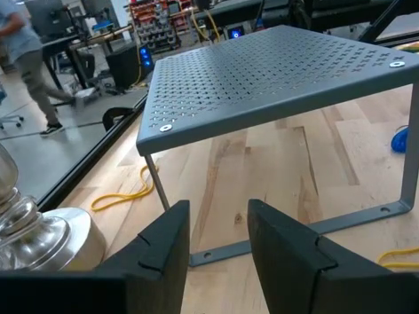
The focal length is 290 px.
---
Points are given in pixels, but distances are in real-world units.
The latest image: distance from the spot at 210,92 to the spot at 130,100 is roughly 154 inches
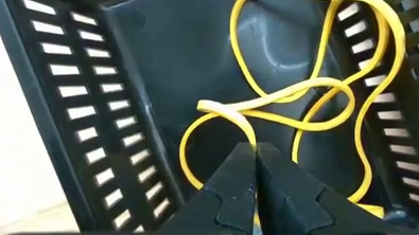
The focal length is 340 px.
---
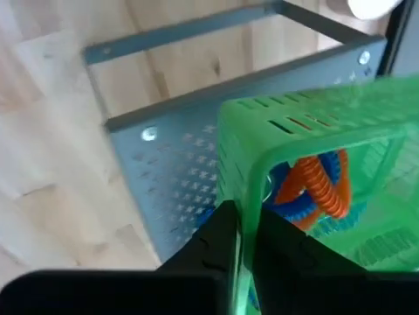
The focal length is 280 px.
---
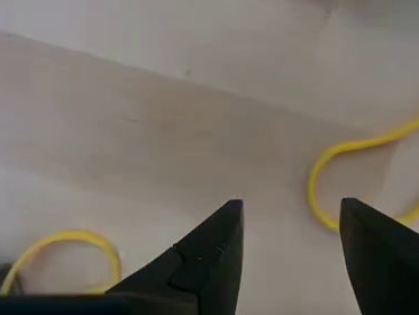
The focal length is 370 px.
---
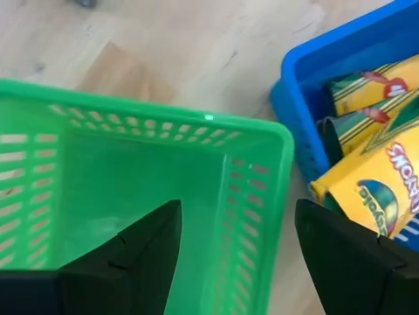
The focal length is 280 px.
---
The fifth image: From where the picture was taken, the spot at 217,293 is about 6 inches away.
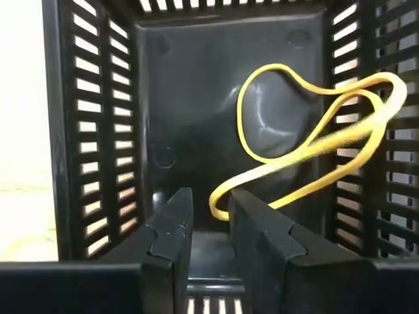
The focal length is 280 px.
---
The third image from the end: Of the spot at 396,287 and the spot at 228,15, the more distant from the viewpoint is the spot at 228,15.
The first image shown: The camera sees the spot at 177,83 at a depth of 12 inches.
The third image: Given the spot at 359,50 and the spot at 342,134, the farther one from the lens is the spot at 359,50.
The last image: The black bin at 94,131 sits 4 inches from the camera.
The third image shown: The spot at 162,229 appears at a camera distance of 9 inches.
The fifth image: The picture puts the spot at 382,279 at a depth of 2 inches.
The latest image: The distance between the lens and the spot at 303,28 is 5 inches.
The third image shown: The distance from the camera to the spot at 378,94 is 4 inches.
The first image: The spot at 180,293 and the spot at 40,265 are 9 inches apart.
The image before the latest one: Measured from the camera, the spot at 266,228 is 4 inches away.
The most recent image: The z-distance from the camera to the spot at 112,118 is 4 inches.
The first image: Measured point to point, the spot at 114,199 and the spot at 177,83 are 8 inches apart.
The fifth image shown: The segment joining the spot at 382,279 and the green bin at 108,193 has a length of 5 inches.
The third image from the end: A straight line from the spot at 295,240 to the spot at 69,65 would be 4 inches long.
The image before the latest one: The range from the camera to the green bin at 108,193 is 6 inches.
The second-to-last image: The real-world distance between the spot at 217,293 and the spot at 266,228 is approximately 3 inches.
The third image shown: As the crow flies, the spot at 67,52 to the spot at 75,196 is 7 inches.
